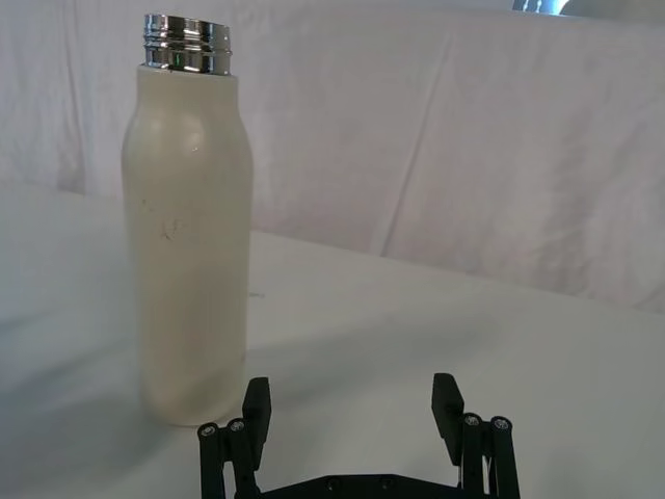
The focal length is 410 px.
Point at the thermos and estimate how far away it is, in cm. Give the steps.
Location: (186, 238)
Opposite edges: (127, 219), (249, 219)
Size in pixels = 249 − 127 = 122 px
Real size ≈ 6.0 cm
Depth = focal length × real size ÷ size in pixels = 410 × 6.0 ÷ 122 = 20.2 cm
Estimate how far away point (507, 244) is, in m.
0.55
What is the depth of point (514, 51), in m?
0.47
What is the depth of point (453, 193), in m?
0.54
